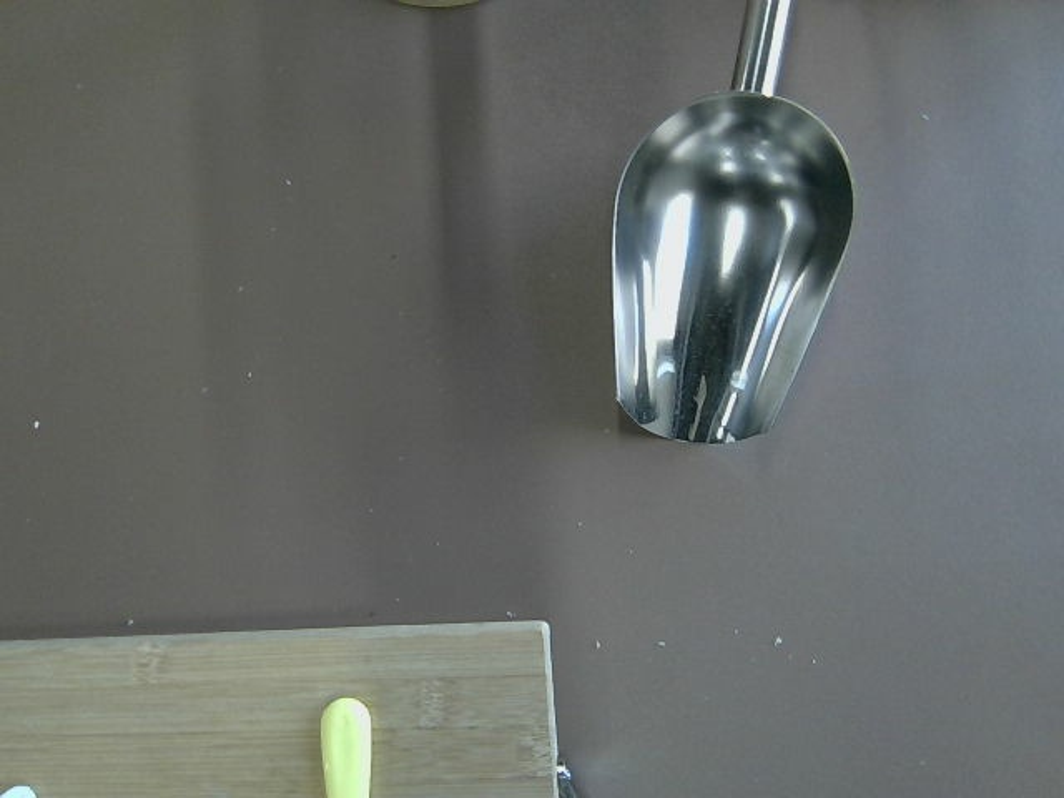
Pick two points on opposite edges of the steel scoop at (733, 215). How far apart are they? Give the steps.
Real size ≈ 15.0 cm
Edge pixels: (733, 82), (733, 441)
Size in the image = 441 - 82 = 359 px
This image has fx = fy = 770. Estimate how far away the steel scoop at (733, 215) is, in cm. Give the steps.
Depth = focal length * real size / size in the image = 770 * 15.0 / 359 = 32.2 cm
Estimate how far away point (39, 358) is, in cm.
38.7
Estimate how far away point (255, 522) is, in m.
0.371
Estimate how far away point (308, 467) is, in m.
0.370
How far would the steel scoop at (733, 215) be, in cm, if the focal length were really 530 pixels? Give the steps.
Depth = focal length * real size / size in the image = 530 * 15.0 / 359 = 22.1 cm
